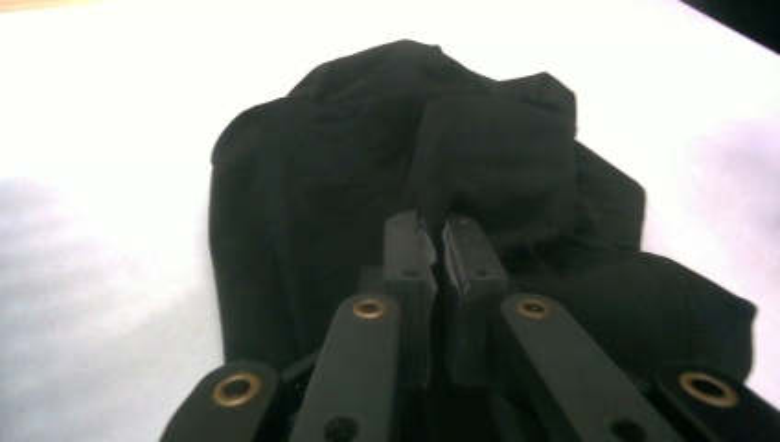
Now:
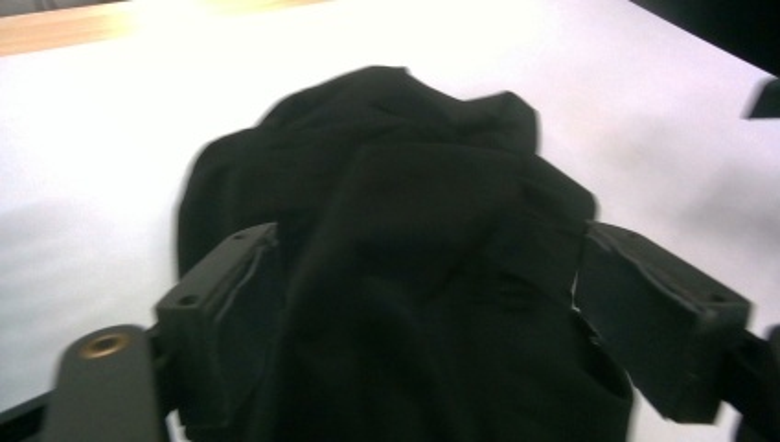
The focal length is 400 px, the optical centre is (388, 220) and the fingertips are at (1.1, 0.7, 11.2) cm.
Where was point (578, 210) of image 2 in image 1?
[624, 193]
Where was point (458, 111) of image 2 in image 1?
[499, 89]
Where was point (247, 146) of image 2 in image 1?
[287, 120]
